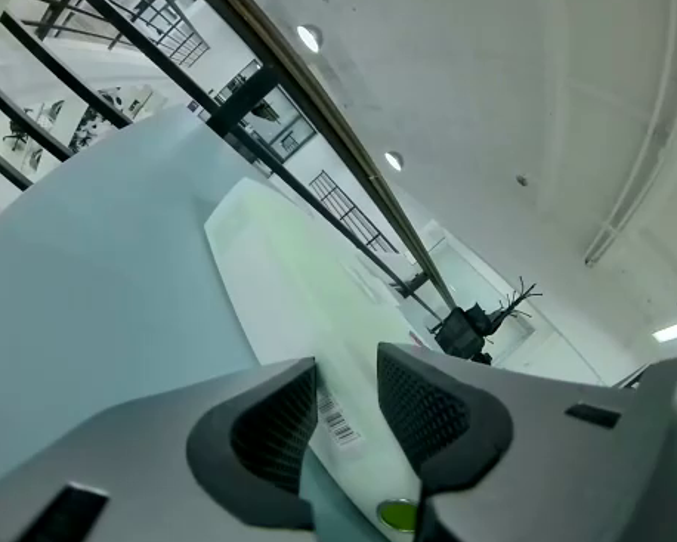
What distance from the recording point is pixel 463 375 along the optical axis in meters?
0.07

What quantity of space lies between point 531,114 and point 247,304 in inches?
124.46

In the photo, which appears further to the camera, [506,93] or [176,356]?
[506,93]

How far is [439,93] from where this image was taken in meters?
2.37

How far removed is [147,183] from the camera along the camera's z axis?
0.13 metres

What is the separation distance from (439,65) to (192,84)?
10.585 ft

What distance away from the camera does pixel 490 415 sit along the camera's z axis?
2.04 inches

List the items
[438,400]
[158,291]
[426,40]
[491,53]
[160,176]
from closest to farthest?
[438,400], [158,291], [160,176], [491,53], [426,40]

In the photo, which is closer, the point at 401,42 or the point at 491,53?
the point at 491,53

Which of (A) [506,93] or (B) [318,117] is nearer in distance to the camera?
(B) [318,117]

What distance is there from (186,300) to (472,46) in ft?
10.69

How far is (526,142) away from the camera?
190.3 cm

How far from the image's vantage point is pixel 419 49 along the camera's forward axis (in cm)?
198.8

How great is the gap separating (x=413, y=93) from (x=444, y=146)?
1.02m

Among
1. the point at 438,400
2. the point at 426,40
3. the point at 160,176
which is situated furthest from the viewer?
the point at 426,40

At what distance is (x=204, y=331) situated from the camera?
105 millimetres

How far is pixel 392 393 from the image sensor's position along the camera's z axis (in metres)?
0.10

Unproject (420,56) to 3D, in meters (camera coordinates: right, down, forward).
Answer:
(1.095, -2.873, 2.074)

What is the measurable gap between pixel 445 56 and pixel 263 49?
3.01m

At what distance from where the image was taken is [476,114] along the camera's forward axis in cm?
219.6

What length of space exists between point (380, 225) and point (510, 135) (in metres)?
3.59

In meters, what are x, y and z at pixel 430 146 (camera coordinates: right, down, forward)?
(1.631, -2.167, 3.354)

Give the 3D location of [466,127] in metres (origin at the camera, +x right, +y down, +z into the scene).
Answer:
(1.834, -2.016, 2.492)
